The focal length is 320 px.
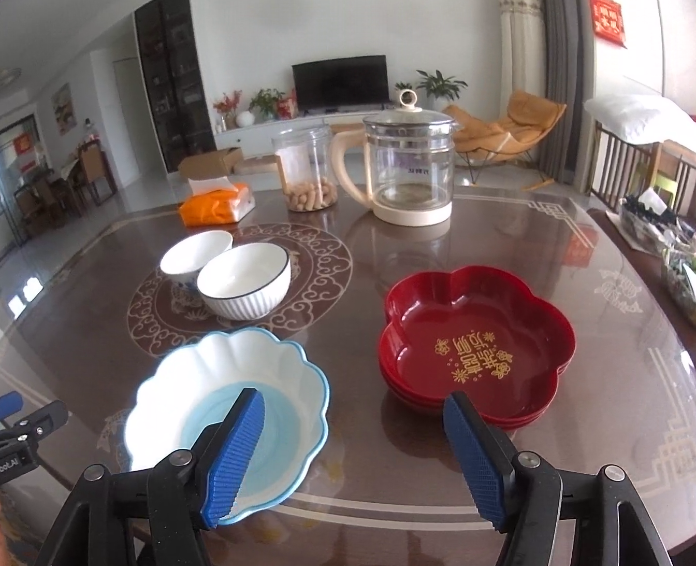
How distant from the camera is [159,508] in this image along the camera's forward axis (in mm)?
50

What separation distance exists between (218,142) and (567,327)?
11.267 ft

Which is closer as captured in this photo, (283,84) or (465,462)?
(465,462)

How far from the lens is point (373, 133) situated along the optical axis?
46.8 cm

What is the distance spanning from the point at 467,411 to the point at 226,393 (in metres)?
0.249

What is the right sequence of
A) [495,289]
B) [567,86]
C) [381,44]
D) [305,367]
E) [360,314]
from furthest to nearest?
[381,44] > [567,86] > [360,314] > [495,289] > [305,367]

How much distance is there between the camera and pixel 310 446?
20.1 cm

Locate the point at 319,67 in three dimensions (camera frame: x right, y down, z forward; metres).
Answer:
(-0.264, -1.995, 2.461)

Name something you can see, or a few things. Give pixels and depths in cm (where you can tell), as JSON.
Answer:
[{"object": "scalloped blue-and-white plate", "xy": [206, 399], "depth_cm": 27.1}, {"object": "bench", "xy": [693, 265]}]

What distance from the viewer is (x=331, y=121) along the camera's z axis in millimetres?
2662

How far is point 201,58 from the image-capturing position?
238.3 cm

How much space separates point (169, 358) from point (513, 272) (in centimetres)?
42.8

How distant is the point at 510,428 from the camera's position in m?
0.190

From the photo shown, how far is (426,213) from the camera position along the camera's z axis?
509 mm

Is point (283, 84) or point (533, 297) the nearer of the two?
point (533, 297)

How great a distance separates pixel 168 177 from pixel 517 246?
12.819ft

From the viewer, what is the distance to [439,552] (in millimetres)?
156

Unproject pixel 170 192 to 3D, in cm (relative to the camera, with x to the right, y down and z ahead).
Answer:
(-182.3, -96.9, 285.8)
